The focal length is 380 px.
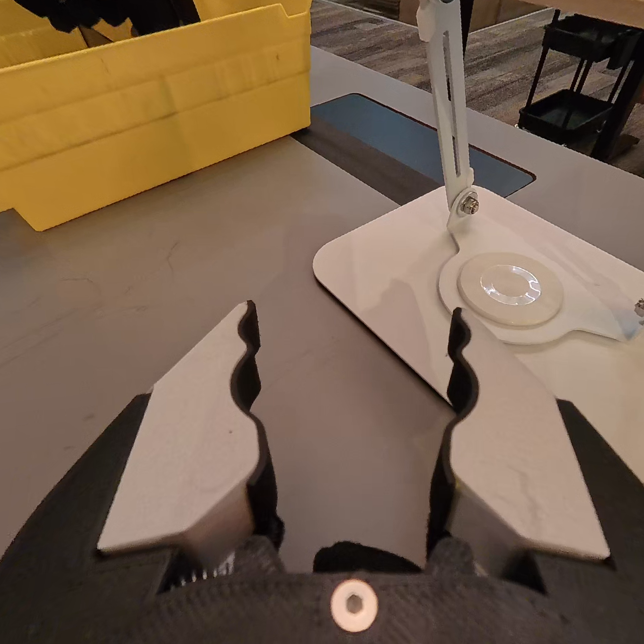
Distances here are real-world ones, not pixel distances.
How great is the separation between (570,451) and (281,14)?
1.237ft

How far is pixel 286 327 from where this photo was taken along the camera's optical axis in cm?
23.7

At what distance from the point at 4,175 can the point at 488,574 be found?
0.359m

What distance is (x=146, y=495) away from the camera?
0.068m

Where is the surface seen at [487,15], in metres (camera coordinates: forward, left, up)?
(2.830, -1.223, 2.225)

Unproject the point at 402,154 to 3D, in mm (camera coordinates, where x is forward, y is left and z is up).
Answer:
(365, -79, 157)

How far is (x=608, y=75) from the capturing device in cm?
218.5

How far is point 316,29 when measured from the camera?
121.50 inches

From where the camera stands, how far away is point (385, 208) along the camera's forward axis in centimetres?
31.1

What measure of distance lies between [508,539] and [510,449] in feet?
0.063

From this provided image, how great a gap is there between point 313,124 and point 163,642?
44.9 centimetres

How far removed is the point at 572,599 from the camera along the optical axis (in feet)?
0.160

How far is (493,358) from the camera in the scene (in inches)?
3.88

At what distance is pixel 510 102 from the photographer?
2.051m

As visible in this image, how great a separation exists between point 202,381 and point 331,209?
24.6cm

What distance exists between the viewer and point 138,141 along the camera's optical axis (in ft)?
1.055

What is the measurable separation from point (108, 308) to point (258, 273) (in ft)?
0.322

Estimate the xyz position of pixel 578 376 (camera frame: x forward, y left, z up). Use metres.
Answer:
(0.190, -0.137, -0.029)
